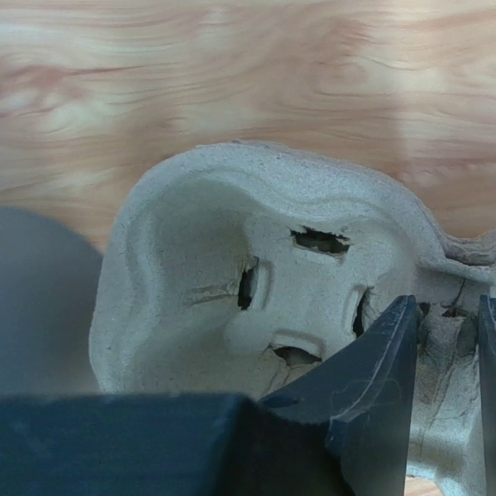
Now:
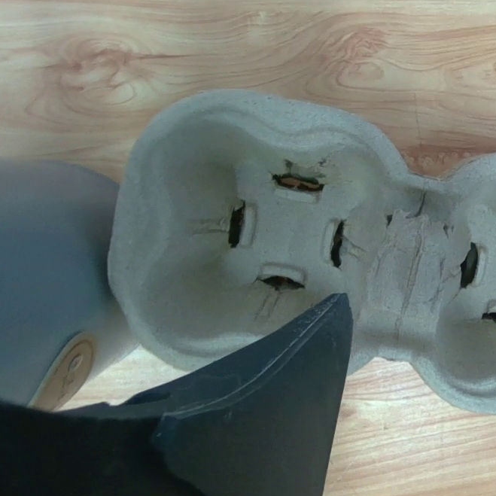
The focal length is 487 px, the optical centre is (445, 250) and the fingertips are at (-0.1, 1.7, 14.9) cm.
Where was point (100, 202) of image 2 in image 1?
[56, 260]
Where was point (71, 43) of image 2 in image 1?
out of view
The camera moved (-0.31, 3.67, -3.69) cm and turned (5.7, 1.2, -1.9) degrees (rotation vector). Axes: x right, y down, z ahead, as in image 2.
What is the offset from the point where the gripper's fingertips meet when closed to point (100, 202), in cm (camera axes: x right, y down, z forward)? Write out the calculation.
Match in image 1: (56, 260)
Lens distortion: small
Without the rotation = (56, 260) rotated by (-5.7, -1.2, 1.9) degrees = (36, 296)
Shift in y = 296 − 202 = 94 px
Pixels from centre = 296 − 250 = 46 px
Depth = (focal length × move down − pixels from centre × move ahead) ÷ shift = (487 × 3.67 − 46 × (-3.69)) ÷ 94 = (1787.29 − (-169.74)) ÷ 94 = 1957.03 ÷ 94 = 20.8 cm
Right of the camera ≈ -14.9 cm
Down from the camera ≈ -2.1 cm
From the fingertips = (right, down, depth) − fingertips = (-14.9, -2.1, 20.8) − (-0.1, 1.7, 14.9) = (-14.8, -3.8, 5.9) cm
Is that point where the fingertips would close? no
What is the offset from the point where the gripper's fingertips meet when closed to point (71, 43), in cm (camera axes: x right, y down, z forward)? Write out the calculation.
Match in image 1: out of view, so can't triangulate
Estimated depth ≈ 22.3 cm
Right of the camera ≈ -17.4 cm
Down from the camera ≈ -9.6 cm
From the fingertips = (right, down, depth) − fingertips = (-17.4, -9.6, 22.3) − (-0.1, 1.7, 14.9) = (-17.3, -11.3, 7.4) cm
Is that point where the fingertips would close? no
